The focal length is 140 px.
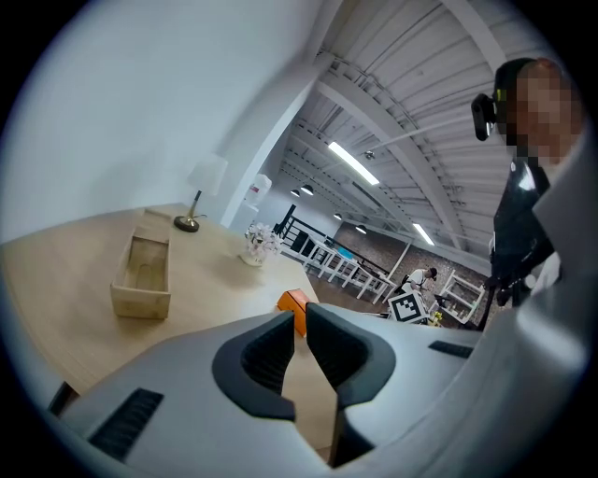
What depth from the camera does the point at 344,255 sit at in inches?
136.99

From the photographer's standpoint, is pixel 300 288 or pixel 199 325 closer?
pixel 199 325

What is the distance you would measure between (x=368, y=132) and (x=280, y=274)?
2.694m

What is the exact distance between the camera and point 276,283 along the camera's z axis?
63.8 centimetres

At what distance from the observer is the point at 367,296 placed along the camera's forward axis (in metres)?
3.737

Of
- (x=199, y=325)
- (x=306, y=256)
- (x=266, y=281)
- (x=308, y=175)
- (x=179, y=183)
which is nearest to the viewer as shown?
(x=199, y=325)

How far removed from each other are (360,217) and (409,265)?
90.43 inches

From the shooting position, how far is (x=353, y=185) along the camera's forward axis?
13.098 feet

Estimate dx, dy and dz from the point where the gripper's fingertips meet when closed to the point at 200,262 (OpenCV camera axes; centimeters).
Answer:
(-37.6, 4.0, 34.4)

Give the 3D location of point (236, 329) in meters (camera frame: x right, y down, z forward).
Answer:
(-0.038, 0.055, 0.072)

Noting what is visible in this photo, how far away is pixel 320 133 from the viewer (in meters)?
2.740

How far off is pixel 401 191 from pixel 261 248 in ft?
12.491

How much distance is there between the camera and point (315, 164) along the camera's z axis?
14.364 ft

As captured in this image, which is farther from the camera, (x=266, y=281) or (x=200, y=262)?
(x=266, y=281)

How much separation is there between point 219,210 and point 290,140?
12.045 feet

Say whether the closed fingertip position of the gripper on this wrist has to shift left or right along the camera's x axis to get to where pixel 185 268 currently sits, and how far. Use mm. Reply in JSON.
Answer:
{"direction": "left", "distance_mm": 382}

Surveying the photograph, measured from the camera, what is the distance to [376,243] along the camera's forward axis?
456.4 cm

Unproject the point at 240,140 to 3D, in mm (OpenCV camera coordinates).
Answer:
(-516, -845, 1029)

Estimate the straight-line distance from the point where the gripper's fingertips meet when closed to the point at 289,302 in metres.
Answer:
0.398

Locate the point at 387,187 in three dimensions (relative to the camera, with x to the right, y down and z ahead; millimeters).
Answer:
(2279, -1327, 3239)

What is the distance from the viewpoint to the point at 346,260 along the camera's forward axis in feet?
11.052

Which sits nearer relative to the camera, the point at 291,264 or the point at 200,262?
the point at 200,262

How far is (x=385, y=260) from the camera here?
4278 millimetres

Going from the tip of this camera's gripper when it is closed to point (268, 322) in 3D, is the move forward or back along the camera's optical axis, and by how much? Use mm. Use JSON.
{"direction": "back", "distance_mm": 27}

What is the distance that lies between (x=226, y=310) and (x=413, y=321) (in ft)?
1.510

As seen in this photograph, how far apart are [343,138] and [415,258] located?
13.424 feet

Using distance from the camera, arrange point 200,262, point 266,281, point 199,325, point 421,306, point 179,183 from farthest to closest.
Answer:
1. point 179,183
2. point 266,281
3. point 200,262
4. point 199,325
5. point 421,306
